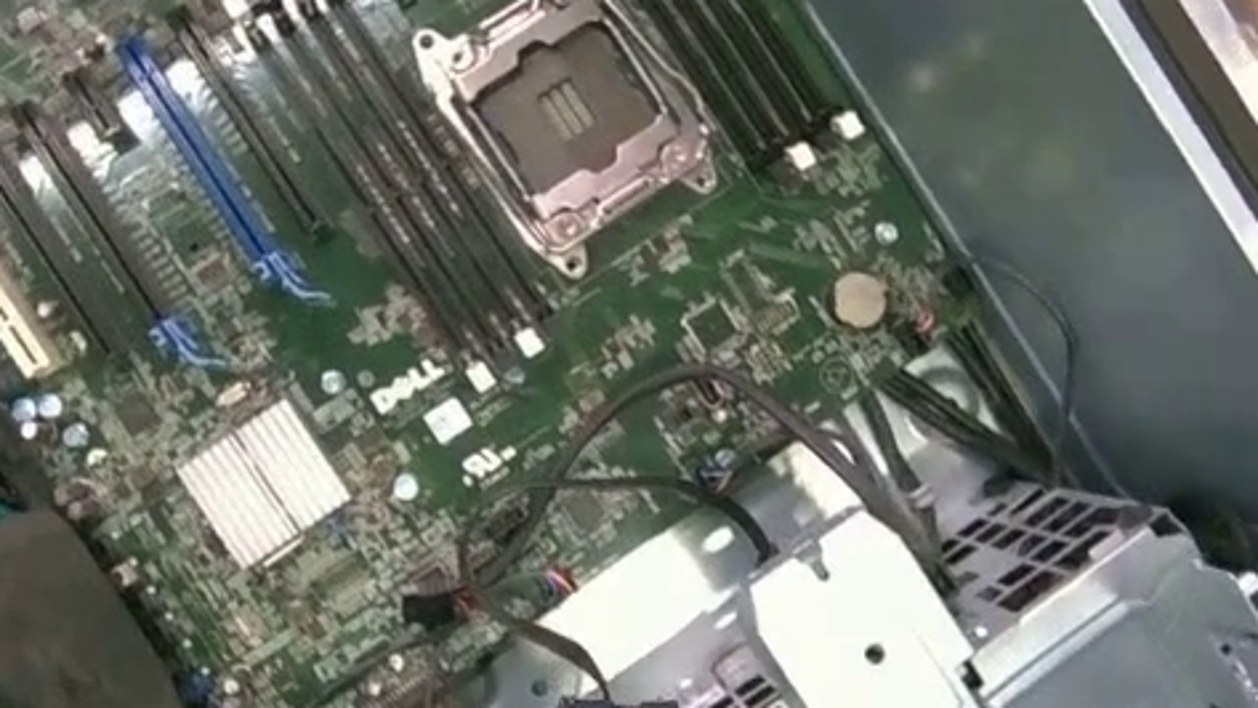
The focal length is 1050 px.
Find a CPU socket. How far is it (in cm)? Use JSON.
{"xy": [581, 123], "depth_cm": 37.4}
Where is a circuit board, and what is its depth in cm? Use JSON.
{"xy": [440, 352], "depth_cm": 36.8}
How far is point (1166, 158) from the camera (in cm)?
24.4
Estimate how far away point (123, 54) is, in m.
0.36
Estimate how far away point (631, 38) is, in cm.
37.5
